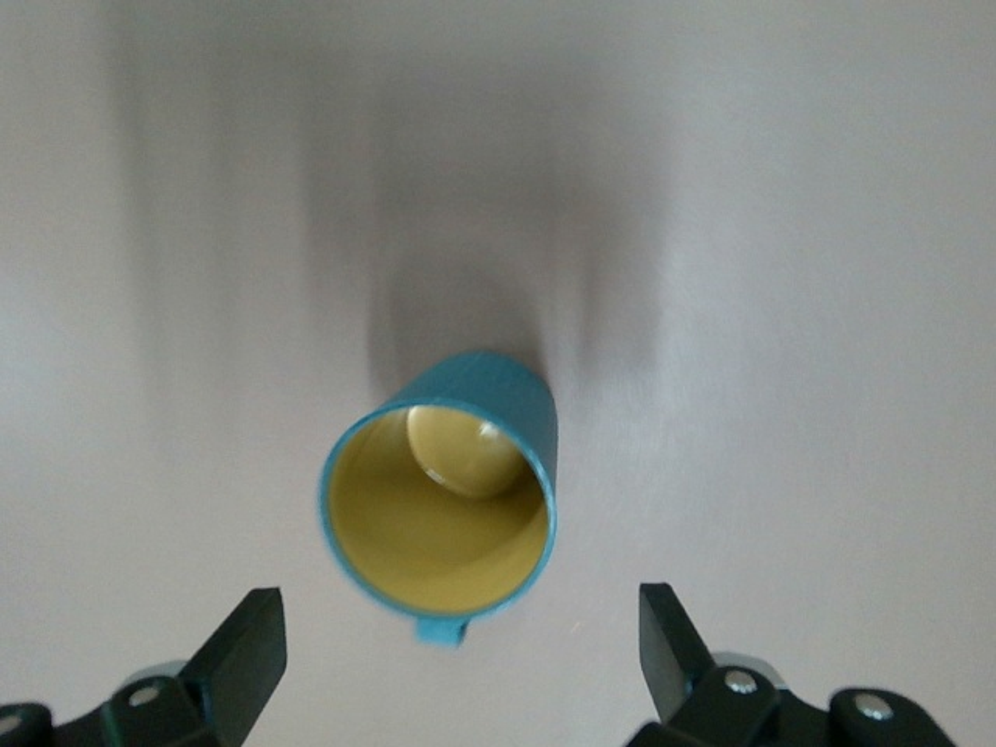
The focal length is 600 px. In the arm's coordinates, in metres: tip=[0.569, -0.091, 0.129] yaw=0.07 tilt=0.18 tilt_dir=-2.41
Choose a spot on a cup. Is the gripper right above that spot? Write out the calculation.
Cup: at (438, 506)
Where the gripper would land: (512, 445)
Offset right in the image ~ -0.032 m
Offset up in the image ~ -0.023 m
Image right, in the arm's axes = (cos(yaw), sin(yaw)) = (cos(0.07), sin(0.07)) = (0.998, 0.070)
Image up, in the arm's axes = (-sin(yaw), cos(yaw)) = (-0.070, 0.998)
Move = offset right * image right + offset up * image up = -0.032 * (0.998, 0.070) + (-0.023) * (-0.070, 0.998) = (-0.030, -0.025) m
Goal = tip + move = (0.569, -0.091) + (-0.030, -0.025) = (0.539, -0.116) m
Distance to move = sqrt((-0.030)**2 + (-0.025)**2) = 0.039 m
Lined up (within 0.02 m)? 0.039 >= 0.02, so no
